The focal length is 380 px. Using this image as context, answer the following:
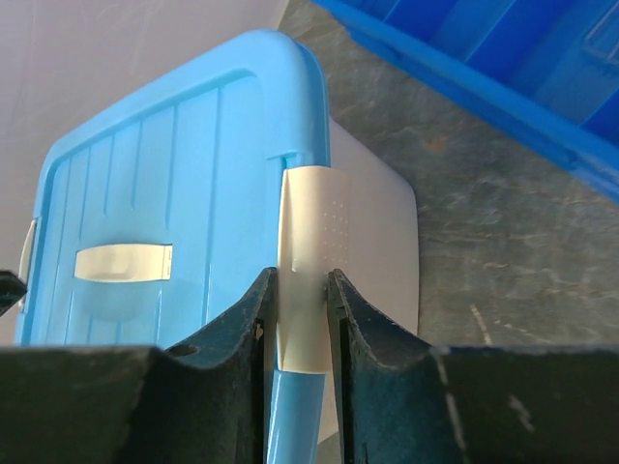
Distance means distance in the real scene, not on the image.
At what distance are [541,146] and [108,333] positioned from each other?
311mm

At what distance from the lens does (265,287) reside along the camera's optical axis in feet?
0.40

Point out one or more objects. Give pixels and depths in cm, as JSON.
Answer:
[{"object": "white latch", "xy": [308, 222], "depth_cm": 14.5}]

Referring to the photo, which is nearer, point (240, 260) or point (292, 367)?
point (292, 367)

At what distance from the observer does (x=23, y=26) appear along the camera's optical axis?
1.191ft

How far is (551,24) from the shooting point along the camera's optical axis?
265 millimetres

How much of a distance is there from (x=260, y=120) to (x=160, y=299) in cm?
11.7

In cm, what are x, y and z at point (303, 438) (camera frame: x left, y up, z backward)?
(0.2, -7.6, -13.9)

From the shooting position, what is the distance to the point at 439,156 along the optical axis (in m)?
0.31

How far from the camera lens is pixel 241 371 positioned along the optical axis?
67 millimetres

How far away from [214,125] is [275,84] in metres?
0.05

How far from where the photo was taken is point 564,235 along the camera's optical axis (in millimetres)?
251

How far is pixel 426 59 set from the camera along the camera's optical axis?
0.773 feet

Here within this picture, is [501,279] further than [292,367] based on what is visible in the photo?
Yes

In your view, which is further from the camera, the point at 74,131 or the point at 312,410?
the point at 74,131

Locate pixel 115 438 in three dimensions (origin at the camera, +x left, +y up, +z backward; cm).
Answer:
(1.6, -1.7, -3.1)

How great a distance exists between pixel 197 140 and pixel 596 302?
10.29 inches

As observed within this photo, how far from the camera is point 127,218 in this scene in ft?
0.83
